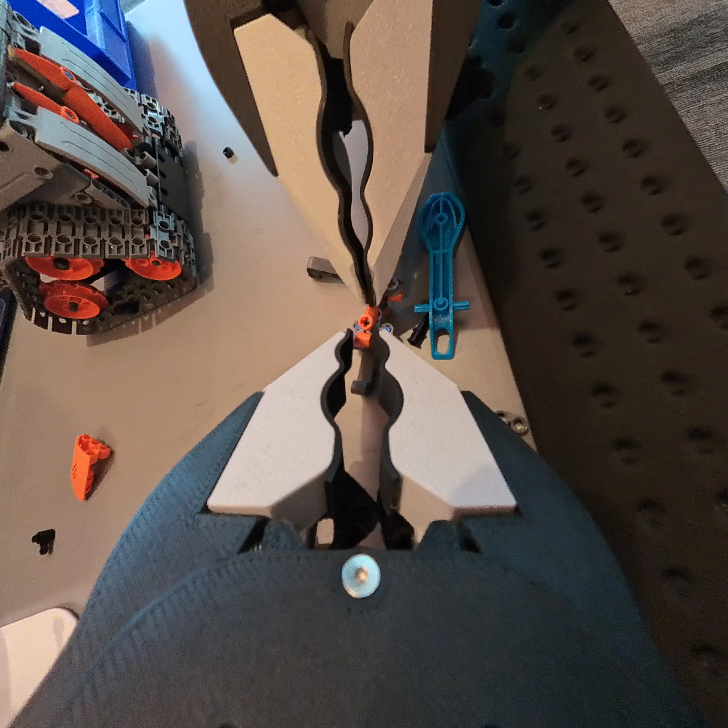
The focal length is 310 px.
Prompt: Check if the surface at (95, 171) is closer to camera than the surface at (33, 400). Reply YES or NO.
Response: YES

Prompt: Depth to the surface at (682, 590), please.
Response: About 0.103m.

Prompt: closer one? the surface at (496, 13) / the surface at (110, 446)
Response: It's the surface at (496, 13).

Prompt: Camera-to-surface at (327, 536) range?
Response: 0.162m or so.

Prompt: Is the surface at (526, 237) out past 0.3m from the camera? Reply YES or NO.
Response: NO

